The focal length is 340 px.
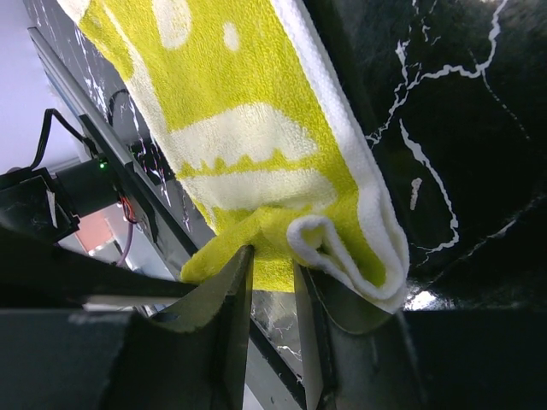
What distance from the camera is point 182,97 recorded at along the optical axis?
0.488ft

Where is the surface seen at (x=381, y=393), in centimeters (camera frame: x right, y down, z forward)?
(1.3, 2.4, 4.2)

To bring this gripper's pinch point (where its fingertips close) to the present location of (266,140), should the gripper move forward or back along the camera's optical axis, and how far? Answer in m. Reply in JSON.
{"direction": "back", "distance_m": 0.030}

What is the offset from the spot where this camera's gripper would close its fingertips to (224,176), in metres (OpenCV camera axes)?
(-0.022, -0.034, 0.005)

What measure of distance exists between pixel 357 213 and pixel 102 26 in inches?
6.29

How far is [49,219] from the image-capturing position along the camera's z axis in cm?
36.3

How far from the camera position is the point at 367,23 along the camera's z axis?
0.086 metres

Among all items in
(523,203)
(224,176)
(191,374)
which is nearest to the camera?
(191,374)

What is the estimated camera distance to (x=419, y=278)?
111 mm

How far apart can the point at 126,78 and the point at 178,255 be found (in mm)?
231

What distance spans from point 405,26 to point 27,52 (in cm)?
67.6

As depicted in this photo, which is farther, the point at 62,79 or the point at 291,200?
the point at 62,79

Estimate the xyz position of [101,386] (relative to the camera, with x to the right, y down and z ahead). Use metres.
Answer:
(-0.016, 0.016, 0.031)

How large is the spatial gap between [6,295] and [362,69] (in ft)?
0.482

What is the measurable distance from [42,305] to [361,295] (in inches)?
4.88

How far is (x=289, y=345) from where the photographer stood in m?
0.234

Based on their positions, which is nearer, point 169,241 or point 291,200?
point 291,200

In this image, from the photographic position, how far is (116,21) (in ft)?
0.515

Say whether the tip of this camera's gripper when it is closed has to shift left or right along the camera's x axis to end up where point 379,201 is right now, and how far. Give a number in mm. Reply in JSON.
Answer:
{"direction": "right", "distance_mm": 32}

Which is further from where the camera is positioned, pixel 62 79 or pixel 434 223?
pixel 62 79

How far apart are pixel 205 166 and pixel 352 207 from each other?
0.087 metres

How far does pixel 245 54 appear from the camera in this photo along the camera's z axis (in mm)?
107

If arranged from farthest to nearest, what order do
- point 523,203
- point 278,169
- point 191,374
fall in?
point 278,169, point 523,203, point 191,374

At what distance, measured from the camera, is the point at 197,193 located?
0.188 meters

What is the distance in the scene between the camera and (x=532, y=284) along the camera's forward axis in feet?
0.271

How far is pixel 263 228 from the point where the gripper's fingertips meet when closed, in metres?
0.019

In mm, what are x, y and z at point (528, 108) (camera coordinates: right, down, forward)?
(51, -20, 67)
